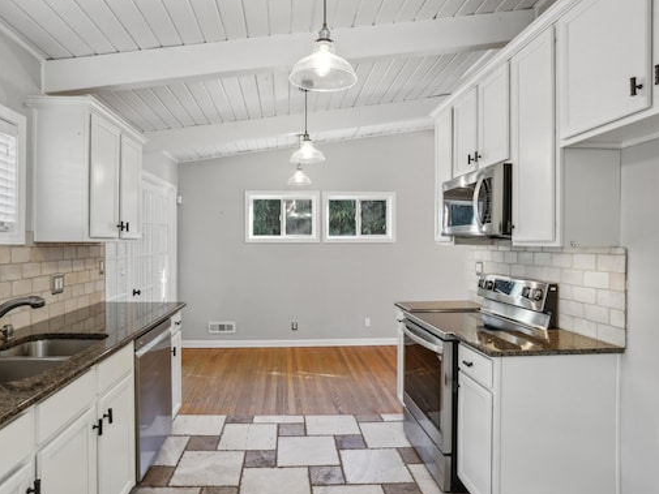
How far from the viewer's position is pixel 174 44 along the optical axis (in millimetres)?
2536

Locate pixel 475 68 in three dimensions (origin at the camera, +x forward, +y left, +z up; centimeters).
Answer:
(343, -117, 145)

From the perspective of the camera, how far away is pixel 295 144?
5502 mm

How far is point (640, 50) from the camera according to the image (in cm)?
153

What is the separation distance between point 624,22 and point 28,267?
3.07 metres

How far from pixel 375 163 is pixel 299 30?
10.7 ft

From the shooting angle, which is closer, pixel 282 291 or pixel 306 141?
pixel 306 141

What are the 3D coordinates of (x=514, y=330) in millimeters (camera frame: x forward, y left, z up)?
(2485, -1058, -477)

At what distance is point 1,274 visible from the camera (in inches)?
84.0

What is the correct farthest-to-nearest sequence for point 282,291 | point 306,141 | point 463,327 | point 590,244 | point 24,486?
point 282,291
point 306,141
point 463,327
point 590,244
point 24,486

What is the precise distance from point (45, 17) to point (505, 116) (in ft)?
8.17

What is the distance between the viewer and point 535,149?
2.13 meters

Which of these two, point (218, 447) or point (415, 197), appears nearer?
point (218, 447)

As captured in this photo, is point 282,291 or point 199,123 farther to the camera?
point 282,291

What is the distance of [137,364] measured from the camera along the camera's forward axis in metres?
2.27

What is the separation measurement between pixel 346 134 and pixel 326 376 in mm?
2969

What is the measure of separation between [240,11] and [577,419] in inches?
105

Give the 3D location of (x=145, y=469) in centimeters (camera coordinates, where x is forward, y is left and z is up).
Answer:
(241, 106, -128)

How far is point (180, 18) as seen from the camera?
2.25 metres

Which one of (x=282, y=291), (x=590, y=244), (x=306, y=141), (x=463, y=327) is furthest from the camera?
(x=282, y=291)

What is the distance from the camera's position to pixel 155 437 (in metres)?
2.59

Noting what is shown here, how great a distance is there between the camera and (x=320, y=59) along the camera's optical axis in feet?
5.75

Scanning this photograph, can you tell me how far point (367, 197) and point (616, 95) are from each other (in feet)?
13.6
